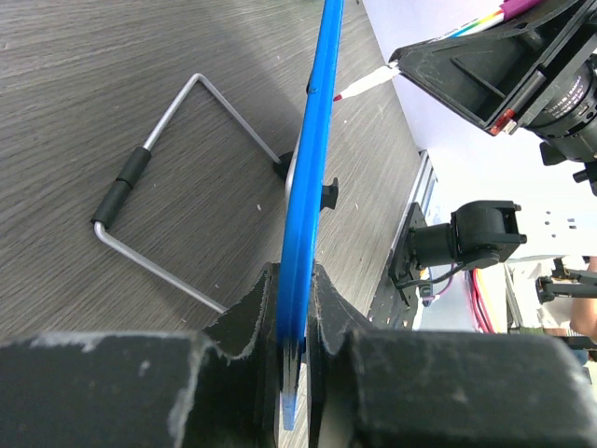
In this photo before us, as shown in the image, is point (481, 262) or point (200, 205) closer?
point (200, 205)

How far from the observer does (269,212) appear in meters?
0.312

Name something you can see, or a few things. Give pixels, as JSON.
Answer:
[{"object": "bent wire stand", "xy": [136, 166]}]

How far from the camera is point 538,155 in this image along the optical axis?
71.3cm

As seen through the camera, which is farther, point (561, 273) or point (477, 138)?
point (561, 273)

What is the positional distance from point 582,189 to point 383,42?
49.8cm

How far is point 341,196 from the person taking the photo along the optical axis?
1.411ft

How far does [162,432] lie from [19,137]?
19.4 centimetres

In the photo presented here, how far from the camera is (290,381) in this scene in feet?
0.335

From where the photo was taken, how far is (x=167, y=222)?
8.95 inches

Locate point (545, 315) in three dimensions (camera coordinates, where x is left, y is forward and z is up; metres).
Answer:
(-0.965, 1.422, -0.349)

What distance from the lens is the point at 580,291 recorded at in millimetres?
1300

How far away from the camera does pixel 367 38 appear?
62.6 cm

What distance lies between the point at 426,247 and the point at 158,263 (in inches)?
16.52

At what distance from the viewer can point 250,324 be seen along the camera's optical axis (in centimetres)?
8.4

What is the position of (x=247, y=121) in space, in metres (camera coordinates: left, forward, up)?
(0.044, 0.313, 0.089)

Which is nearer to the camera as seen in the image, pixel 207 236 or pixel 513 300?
pixel 207 236

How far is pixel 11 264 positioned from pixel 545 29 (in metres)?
0.336
